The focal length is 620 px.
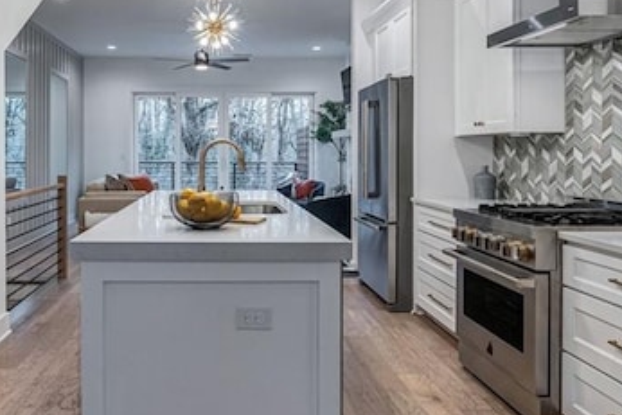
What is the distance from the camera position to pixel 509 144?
14.8 feet

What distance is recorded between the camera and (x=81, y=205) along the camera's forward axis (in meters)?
7.47

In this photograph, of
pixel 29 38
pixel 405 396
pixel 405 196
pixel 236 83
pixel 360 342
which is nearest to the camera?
pixel 405 396

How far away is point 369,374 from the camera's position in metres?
3.48

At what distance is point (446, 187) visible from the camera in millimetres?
4769

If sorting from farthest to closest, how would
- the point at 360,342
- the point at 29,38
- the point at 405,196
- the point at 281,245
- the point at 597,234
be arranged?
the point at 29,38 → the point at 405,196 → the point at 360,342 → the point at 597,234 → the point at 281,245

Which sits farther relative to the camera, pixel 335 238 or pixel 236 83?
pixel 236 83

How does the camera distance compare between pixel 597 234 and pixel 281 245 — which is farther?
pixel 597 234

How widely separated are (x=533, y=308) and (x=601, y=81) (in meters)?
1.39

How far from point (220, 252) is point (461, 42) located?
3.05 m

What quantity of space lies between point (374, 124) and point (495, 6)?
1367mm

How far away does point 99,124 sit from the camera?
34.5 feet

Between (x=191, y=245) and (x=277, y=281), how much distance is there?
32cm

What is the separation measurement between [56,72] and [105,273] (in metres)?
7.72

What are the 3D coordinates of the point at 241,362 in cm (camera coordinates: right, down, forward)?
(-24, 52, 214)

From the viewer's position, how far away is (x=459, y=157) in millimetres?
4761

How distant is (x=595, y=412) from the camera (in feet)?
8.70

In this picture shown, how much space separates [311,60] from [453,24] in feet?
21.7

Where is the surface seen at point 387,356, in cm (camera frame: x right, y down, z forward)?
(42, 86, 380)

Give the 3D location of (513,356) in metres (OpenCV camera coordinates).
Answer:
(0.90, 0.67, 3.04)

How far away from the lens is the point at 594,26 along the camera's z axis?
306 cm

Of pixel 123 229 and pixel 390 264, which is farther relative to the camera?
pixel 390 264

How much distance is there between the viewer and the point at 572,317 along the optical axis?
278 cm
